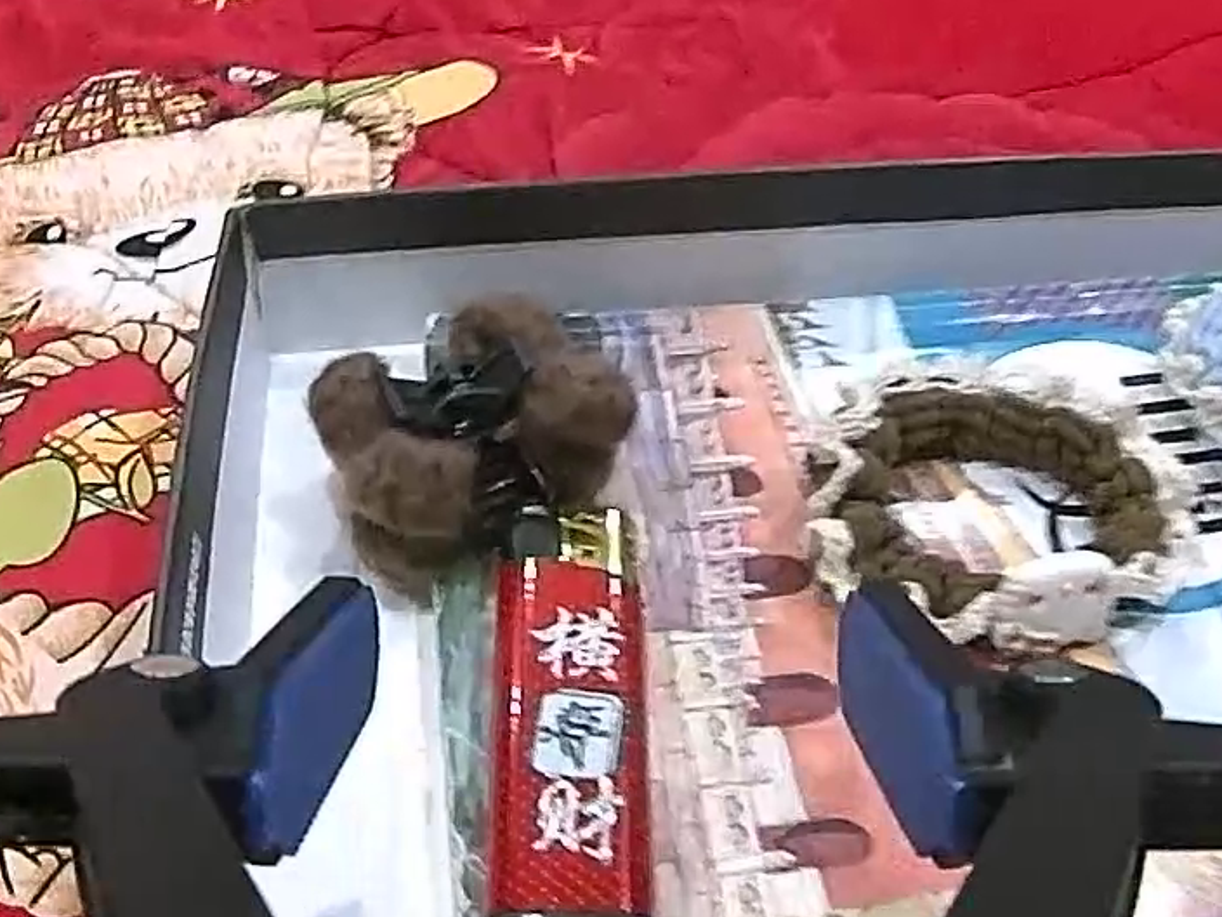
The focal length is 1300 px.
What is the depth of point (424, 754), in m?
0.201
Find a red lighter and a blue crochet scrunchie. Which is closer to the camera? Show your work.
Red lighter: at (570, 792), depth ≈ 18.4 cm
Blue crochet scrunchie: at (1215, 337), depth ≈ 26.1 cm
Depths: 18.4 < 26.1
Closer to the camera: red lighter
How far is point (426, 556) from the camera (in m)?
0.226
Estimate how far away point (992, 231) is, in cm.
29.6
